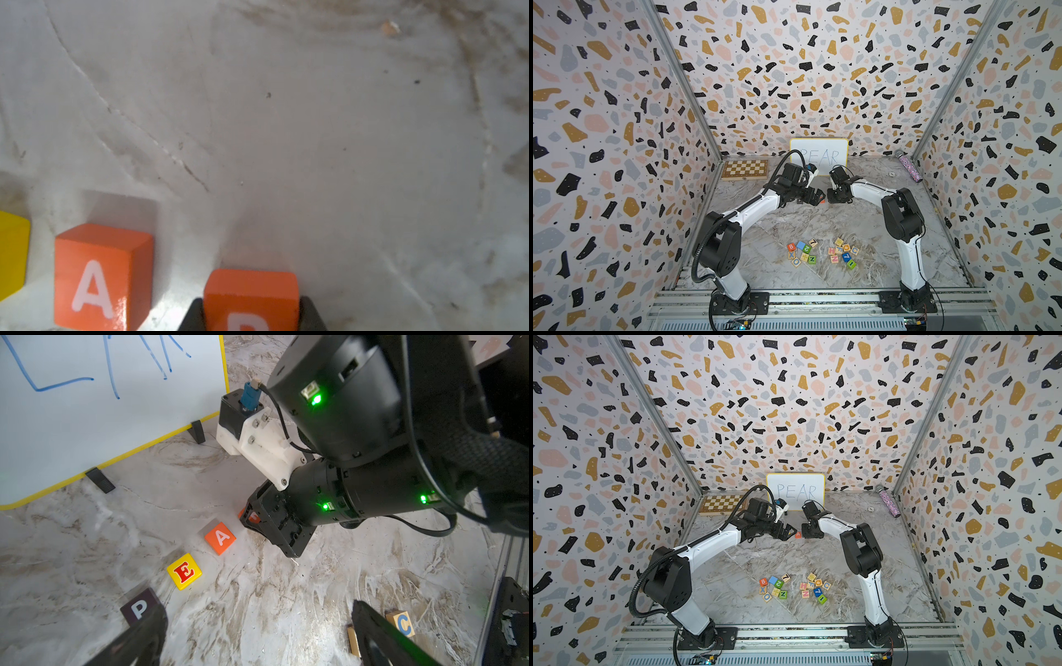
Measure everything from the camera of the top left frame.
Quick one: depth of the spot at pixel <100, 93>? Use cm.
The depth is 10.0 cm.
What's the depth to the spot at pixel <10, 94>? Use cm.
The spot at pixel <10, 94> sits about 10.5 cm away.
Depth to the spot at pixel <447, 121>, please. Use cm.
Looks like 8.8 cm.
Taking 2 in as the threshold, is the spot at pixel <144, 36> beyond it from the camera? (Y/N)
Y
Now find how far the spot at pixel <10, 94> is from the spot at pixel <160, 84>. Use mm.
About 63 mm apart.
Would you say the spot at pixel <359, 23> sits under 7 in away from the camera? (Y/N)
Y
